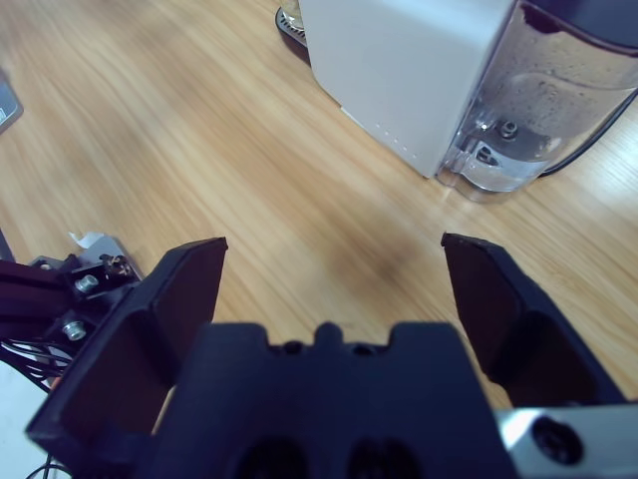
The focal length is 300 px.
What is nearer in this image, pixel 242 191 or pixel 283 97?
pixel 242 191

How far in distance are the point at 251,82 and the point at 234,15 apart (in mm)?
115

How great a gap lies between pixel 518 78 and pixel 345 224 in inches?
6.59

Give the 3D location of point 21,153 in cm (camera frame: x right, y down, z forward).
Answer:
(-38.5, -12.7, 35.8)

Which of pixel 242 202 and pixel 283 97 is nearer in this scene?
pixel 242 202

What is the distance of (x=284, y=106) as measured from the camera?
32.9cm

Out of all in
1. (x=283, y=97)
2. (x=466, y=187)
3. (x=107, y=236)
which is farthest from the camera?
(x=283, y=97)

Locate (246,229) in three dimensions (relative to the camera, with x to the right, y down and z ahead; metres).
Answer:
(-0.081, -0.025, 0.295)

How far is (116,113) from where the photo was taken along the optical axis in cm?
35.5

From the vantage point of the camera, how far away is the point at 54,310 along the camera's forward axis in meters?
0.24

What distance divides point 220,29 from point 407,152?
29.7 cm

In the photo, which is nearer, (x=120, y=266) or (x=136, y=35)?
(x=120, y=266)

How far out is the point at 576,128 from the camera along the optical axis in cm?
16.9

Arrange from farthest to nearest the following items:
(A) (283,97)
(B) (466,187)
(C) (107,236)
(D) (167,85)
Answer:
(D) (167,85), (A) (283,97), (C) (107,236), (B) (466,187)

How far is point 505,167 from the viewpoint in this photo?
223mm

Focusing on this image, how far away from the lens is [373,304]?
0.26 metres

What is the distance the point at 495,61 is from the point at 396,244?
153mm

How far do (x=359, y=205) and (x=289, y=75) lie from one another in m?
0.18

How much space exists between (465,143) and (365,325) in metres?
0.17

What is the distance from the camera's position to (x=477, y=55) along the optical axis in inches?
6.10

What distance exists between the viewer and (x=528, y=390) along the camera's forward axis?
0.252 feet

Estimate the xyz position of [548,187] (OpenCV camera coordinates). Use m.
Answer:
(0.205, -0.062, 0.272)

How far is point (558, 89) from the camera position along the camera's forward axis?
5.76 inches
